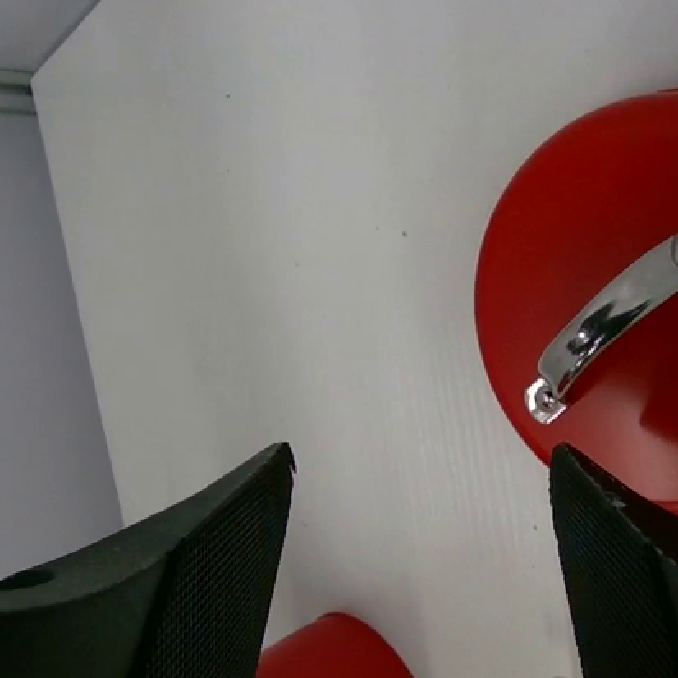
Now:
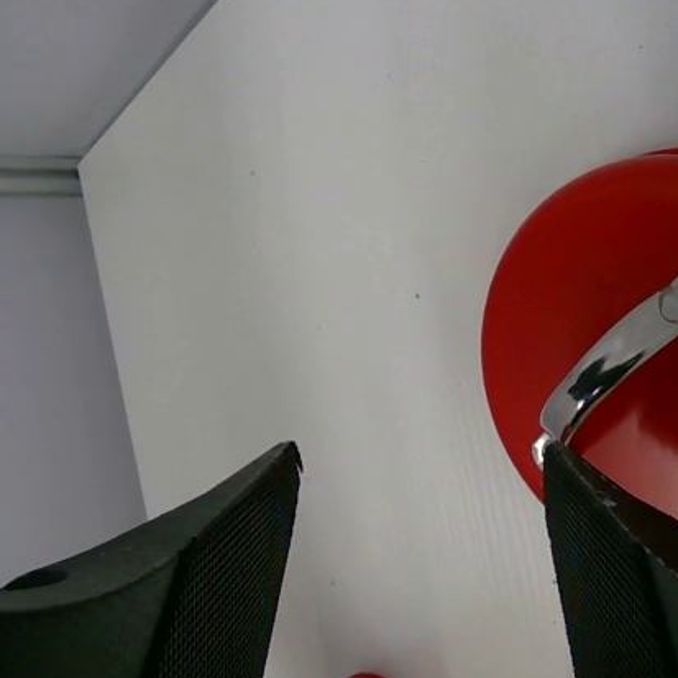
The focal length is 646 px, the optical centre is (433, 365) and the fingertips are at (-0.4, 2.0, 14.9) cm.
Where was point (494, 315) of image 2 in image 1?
[491, 256]
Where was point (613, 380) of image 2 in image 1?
[617, 328]
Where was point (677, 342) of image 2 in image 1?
out of view
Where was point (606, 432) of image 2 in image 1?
[604, 379]
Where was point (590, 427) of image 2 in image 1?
[589, 375]
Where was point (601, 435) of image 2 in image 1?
[599, 382]
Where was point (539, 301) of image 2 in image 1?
[541, 243]
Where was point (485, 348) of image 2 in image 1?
[479, 292]
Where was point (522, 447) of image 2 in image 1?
[515, 393]
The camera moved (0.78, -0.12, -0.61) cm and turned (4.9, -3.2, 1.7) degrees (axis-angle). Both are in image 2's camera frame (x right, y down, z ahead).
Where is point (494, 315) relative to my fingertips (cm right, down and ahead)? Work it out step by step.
In image 1: (491, 256)
Lens distortion: small
Corrected for the turn = (491, 256) rotated by (-4.9, 3.2, -1.7) degrees = (524, 309)
Shift in x = 524 - 494 = 30 px
Pixels from centre = 524 - 433 = 91 px
Depth = (focal length * move right - pixels from centre * move ahead) / shift = (646 * 0.78 - 91 * (-0.61)) / 30 = (503.88 - (-55.51)) / 30 = 559.39 / 30 = 18.6 cm
Right of the camera = (x - centre x) * depth / focal length = (494 - 433) * 18.6 / 646 = 1.8 cm
Down from the camera = (y - centre y) * depth / focal length = (315 - 365) * 18.6 / 646 = -1.4 cm
Offset = (right, down, depth) - fingertips = (1.8, -1.4, 18.6) - (-0.4, 2.0, 14.9) = (2.2, -3.4, 3.7) cm
If I closed now, would that point be between the fingertips? no
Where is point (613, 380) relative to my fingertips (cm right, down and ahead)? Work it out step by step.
In image 1: (617, 328)
Lens distortion: small
Corrected for the turn = (617, 328) rotated by (-4.9, 3.2, -1.7) degrees = (656, 377)
Shift in x = 656 - 613 = 43 px
Pixels from centre = 656 - 433 = 223 px
Depth = (focal length * move right - pixels from centre * move ahead) / shift = (646 * 0.78 - 223 * (-0.61)) / 43 = (503.88 - (-136.03)) / 43 = 639.91 / 43 = 14.9 cm
Right of the camera = (x - centre x) * depth / focal length = (613 - 433) * 14.9 / 646 = 4.2 cm
Down from the camera = (y - centre y) * depth / focal length = (380 - 365) * 14.9 / 646 = 0.3 cm
Offset = (right, down, depth) - fingertips = (4.2, 0.3, 14.9) - (-0.4, 2.0, 14.9) = (4.6, -1.7, 0.0) cm
If I closed now, would that point be between the fingertips? maybe
